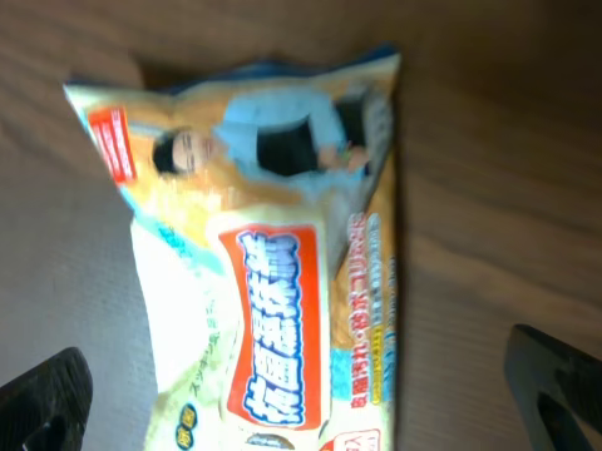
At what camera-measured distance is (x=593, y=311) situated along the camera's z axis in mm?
193

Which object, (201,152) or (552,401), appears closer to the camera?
(552,401)

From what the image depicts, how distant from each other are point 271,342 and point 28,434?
0.299 ft

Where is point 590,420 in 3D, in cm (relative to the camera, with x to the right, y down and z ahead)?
(5.0, 3.4, 7.2)

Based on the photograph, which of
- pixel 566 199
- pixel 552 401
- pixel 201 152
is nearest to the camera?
pixel 552 401

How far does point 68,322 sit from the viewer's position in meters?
0.212

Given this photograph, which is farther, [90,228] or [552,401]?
[90,228]

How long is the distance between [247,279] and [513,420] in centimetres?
15.6

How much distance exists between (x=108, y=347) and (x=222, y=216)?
0.405ft

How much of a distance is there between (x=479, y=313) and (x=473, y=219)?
4.6 centimetres

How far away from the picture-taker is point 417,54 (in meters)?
0.179

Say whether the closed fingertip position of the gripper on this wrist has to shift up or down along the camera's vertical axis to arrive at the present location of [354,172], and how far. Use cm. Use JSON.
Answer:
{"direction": "up", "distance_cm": 5.4}

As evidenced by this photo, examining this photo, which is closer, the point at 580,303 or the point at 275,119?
the point at 275,119

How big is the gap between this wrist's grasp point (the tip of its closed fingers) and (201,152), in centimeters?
8.1

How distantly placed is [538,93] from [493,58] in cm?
2.5

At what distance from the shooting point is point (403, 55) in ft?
0.589

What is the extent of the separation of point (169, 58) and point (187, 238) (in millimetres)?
92

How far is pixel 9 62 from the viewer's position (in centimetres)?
19.1

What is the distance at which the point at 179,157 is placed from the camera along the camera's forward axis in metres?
0.140

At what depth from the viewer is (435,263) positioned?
194 mm

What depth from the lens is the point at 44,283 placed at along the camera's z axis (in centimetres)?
20.9

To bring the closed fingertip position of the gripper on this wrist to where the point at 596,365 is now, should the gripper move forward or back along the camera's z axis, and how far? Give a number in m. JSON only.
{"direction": "back", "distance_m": 0.022}

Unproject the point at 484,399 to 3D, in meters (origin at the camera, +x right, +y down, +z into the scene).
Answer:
(0.091, 0.086, 0.204)

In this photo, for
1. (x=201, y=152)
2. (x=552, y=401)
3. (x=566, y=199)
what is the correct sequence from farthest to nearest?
(x=566, y=199)
(x=201, y=152)
(x=552, y=401)

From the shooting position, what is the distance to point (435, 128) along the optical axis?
0.184m

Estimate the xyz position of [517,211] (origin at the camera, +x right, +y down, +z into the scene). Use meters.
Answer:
(0.098, -0.007, 0.188)

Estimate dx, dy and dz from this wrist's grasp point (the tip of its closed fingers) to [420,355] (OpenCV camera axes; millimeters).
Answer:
(63, 29, 107)
